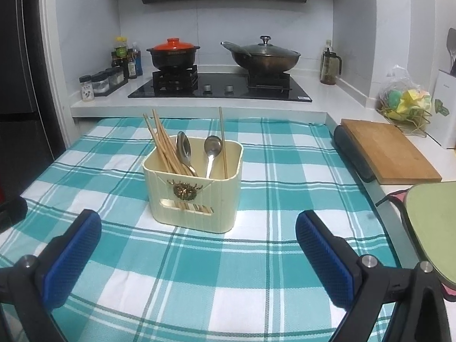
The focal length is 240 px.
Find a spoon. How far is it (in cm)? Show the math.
Pixel: (183, 146)
Edge pixels: (179, 132), (188, 168)
Span in pixels = √((188 - 179)² + (168 - 132)²) = 37 px
True span ≈ 7.2 cm
Distance = focal length · true span / span in pixels = 240 · 7.2 / 37 = 46.7 cm
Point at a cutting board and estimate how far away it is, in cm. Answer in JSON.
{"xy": [396, 163], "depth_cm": 40.3}
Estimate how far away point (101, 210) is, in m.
0.45
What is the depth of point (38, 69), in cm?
76.5
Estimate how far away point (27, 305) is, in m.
0.05
